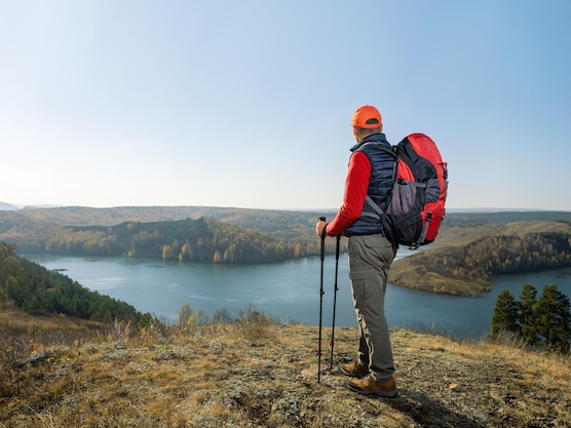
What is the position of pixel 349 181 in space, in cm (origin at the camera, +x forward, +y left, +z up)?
(345, -63, 32)

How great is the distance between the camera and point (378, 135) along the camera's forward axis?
3650 millimetres

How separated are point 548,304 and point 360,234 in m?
30.1

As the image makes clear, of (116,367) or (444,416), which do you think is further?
(116,367)

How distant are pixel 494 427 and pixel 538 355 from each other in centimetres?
383

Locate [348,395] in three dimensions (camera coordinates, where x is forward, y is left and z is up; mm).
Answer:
(3690, -658, -1897)

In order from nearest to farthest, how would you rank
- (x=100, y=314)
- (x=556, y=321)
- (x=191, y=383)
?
(x=191, y=383) → (x=556, y=321) → (x=100, y=314)

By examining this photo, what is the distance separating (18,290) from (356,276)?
67493mm

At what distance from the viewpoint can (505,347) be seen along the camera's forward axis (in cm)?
688

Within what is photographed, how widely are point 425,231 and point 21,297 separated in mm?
67008

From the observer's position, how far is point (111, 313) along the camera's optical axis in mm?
46147

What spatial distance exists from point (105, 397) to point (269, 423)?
1798 millimetres

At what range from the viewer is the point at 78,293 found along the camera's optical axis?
182ft

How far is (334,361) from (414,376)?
104 cm

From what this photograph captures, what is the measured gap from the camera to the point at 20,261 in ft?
248

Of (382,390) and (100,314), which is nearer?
(382,390)

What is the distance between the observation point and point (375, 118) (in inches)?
148

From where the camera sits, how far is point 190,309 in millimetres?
53308

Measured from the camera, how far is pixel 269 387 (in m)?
3.91

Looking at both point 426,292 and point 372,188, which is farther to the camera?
point 426,292

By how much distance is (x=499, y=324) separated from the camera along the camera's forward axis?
28.1m

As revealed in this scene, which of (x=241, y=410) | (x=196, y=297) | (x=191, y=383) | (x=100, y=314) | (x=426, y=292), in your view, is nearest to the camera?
(x=241, y=410)

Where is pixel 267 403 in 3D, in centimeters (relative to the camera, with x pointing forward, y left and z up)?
(354, 18, -192)
